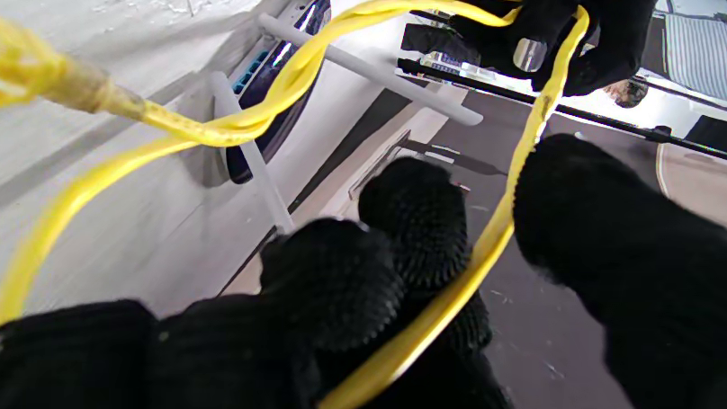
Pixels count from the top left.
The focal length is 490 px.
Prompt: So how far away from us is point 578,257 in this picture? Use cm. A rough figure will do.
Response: 7

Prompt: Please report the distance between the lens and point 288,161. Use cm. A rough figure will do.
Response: 61

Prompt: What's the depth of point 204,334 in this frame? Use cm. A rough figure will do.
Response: 7

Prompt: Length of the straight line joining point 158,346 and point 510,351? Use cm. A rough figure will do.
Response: 60

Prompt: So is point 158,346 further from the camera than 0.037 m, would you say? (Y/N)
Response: Y

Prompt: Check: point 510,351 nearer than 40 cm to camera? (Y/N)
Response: N

